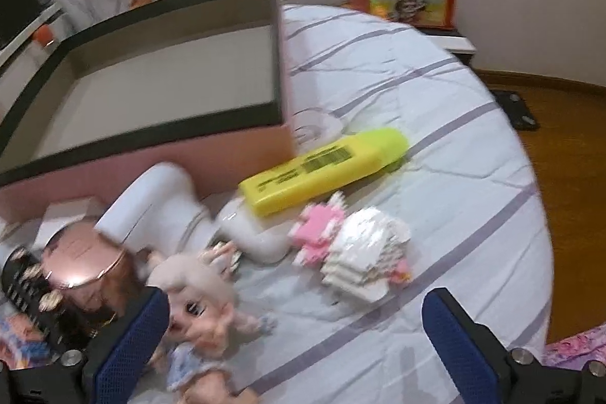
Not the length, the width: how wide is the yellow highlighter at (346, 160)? About 24 millimeters.
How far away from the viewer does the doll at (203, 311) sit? Looks like 117 millimeters.
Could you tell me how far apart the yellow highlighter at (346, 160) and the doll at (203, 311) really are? About 102 millimeters, straight-line.
